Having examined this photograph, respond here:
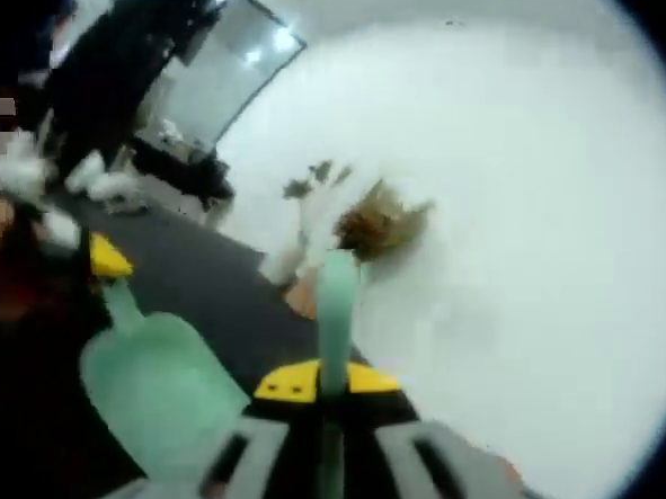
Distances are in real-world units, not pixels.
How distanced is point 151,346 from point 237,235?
929mm

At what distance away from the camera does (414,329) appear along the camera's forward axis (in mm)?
469

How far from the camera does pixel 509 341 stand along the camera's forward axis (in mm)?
340

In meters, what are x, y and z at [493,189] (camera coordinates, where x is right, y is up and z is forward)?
(0.379, 0.142, 0.456)

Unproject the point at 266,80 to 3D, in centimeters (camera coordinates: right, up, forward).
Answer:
(-64.2, 163.1, 179.2)

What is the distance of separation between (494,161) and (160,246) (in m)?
0.742

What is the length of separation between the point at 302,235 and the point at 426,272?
293 millimetres

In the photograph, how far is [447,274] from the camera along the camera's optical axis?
46.7 cm

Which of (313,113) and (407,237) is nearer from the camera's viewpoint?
(407,237)

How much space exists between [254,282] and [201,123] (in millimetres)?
2005

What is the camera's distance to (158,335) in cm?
15.6

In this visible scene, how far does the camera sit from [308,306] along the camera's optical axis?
1.563 feet

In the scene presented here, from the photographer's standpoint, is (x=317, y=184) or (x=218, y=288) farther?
(x=317, y=184)

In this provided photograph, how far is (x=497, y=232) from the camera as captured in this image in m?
0.425

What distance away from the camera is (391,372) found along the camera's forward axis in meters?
0.460

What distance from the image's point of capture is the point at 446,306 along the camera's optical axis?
445 millimetres

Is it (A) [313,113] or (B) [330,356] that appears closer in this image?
(B) [330,356]

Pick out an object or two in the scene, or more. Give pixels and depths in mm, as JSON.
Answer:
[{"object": "broom handle", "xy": [337, 318], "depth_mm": 68}]
